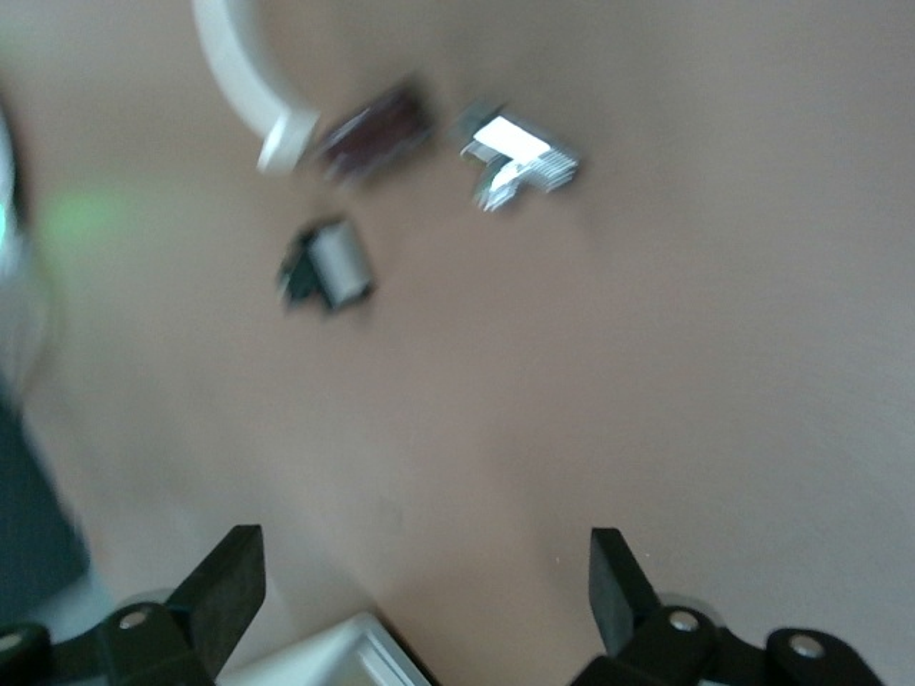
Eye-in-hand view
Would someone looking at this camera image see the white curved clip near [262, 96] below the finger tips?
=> No
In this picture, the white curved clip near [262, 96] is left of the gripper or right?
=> left
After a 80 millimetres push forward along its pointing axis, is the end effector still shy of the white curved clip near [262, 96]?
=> Yes
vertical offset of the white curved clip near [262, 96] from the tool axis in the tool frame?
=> Up 189 millimetres
